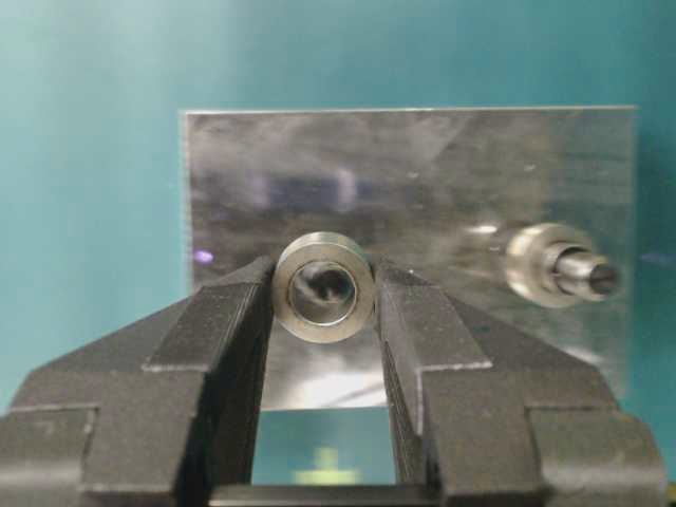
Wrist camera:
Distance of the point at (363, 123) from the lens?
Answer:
Approximately 8.7 inches
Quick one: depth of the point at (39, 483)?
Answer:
Approximately 3.1 inches
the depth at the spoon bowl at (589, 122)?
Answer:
No spoon bowl visible
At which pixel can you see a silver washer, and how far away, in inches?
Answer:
(324, 286), 6.6 inches
